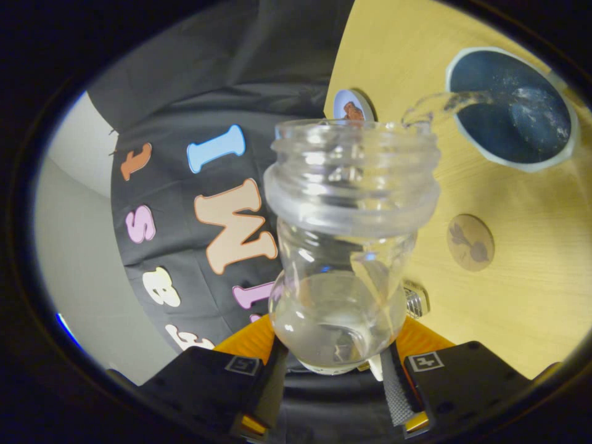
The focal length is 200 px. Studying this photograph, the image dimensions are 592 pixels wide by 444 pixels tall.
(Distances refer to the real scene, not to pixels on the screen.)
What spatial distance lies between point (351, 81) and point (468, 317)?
1.956ft

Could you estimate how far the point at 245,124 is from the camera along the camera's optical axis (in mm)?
766

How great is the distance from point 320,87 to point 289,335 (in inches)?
37.10

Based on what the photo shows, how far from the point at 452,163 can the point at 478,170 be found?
1.71 inches

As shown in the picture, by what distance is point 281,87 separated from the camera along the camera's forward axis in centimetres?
70.7

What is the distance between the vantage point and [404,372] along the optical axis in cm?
5.2

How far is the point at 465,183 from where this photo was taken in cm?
17.7

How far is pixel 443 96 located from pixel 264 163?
0.692 metres

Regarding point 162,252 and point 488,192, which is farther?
point 162,252

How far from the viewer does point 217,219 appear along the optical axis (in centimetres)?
79.2

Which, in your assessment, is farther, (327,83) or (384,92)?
(327,83)

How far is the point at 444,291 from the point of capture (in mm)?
259

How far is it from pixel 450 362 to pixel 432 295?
33.6 centimetres

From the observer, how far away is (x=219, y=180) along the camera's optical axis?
79.4 centimetres

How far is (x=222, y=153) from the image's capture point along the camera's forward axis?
0.790m

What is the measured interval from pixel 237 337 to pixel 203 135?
0.968 metres

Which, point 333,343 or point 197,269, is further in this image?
point 197,269

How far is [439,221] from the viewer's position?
0.813ft

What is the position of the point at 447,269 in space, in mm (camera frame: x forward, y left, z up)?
(247, -237, -87)

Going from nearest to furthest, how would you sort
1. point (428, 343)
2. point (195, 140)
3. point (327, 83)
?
point (428, 343), point (327, 83), point (195, 140)

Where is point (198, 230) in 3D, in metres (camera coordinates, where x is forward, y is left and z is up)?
(0.801, 0.425, -0.036)

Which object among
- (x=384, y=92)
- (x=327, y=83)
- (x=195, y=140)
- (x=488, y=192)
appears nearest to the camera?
(x=488, y=192)

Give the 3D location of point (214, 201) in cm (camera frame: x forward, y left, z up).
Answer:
(79.5, 34.1, 9.6)
